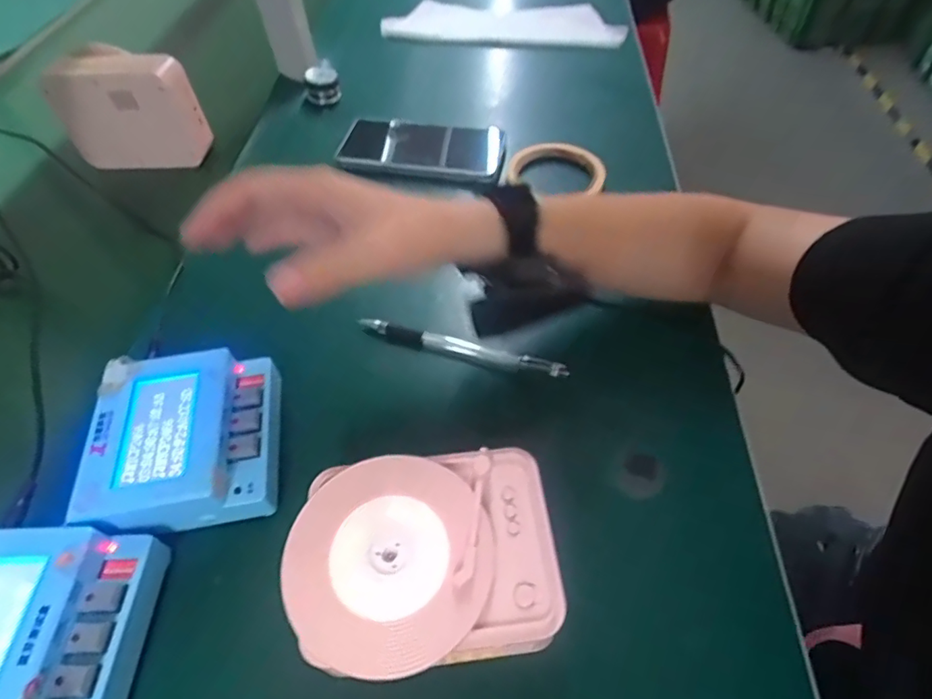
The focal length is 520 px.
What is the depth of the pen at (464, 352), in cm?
38.3
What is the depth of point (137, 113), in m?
0.503
